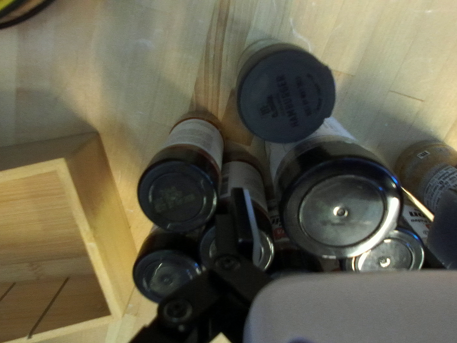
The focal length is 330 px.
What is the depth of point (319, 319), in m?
0.070
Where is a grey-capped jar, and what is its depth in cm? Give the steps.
Pixel: (287, 95)
Opposite edges: (251, 132), (318, 61)
Span in the image = sqrt((318 - 251)^2 + (132 - 61)^2) = 98 px
Actual span: about 4.1 cm
Distance = focal length * actual span / span in the image = 330 * 4.1 / 98 = 13.8 cm
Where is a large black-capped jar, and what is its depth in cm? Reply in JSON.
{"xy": [341, 206], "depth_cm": 14.8}
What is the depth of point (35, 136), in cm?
28.9
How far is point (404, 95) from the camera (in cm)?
24.8
